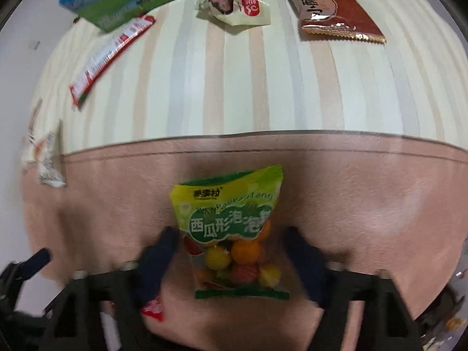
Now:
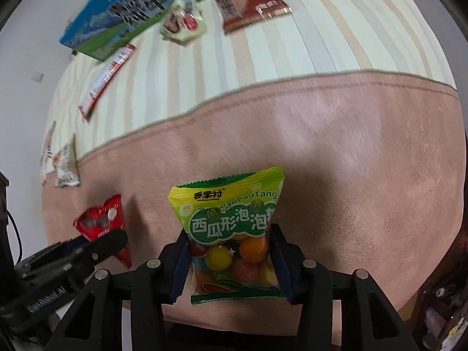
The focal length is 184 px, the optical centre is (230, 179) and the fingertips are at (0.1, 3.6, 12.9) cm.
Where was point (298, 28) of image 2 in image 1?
[392, 69]
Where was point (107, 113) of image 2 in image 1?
[108, 104]
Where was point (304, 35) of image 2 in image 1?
[397, 82]
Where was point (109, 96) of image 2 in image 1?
[111, 81]
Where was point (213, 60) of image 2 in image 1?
[281, 69]
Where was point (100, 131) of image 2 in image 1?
[96, 127]
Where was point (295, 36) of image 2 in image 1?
[389, 80]
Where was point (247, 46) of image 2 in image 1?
[334, 68]
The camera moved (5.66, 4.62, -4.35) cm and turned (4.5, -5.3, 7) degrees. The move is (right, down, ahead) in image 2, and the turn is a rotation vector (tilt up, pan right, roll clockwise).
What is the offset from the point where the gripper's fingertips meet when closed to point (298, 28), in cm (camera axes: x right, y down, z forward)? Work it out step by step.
Match in image 1: (392, 69)
Lens distortion: too large to triangulate
Depth: about 11.8 cm
Right of the camera: about 6.3 cm
Down from the camera: about -14.0 cm
Offset = (right, down, depth) - fingertips = (6.3, -14.0, 11.8) - (0.1, 3.6, 12.9) = (6.2, -17.6, -1.1) cm
Would the fingertips close on that exact spot? no
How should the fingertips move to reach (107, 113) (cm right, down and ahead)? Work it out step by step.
Match in image 1: (108, 104)
Lens distortion: too large to triangulate
Depth: about 21.7 cm
Right of the camera: about -18.5 cm
Down from the camera: about -10.0 cm
Offset = (right, down, depth) - fingertips = (-18.5, -10.0, 21.7) - (0.1, 3.6, 12.9) = (-18.6, -13.6, 8.8) cm
Would the fingertips close on that exact spot? no
